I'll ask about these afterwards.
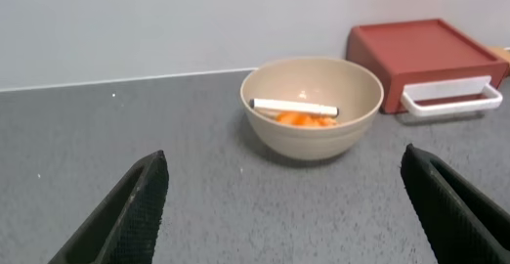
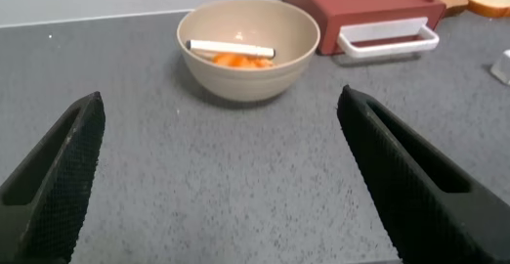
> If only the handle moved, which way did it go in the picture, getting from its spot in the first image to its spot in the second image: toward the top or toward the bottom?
Toward the top
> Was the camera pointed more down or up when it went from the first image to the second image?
Down
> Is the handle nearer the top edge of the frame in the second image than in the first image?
Yes
